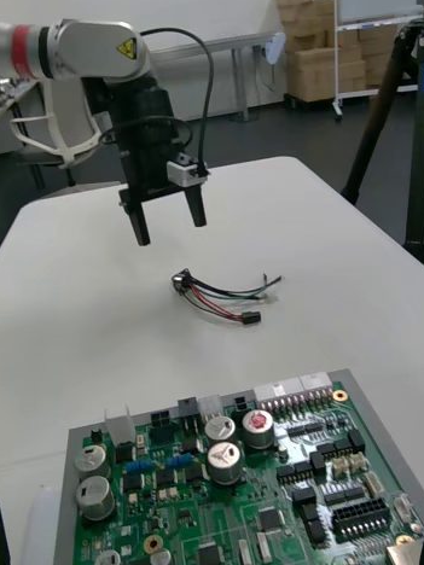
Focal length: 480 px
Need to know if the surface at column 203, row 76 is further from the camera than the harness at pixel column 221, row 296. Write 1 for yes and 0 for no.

1

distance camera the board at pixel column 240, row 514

About 24.4 centimetres.

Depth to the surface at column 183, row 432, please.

About 29.4 centimetres from the camera.

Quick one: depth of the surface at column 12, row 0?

About 438.9 centimetres from the camera.

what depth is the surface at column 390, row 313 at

Around 61.2 centimetres.

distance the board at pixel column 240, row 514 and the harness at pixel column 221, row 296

They're about 47.3 centimetres apart.

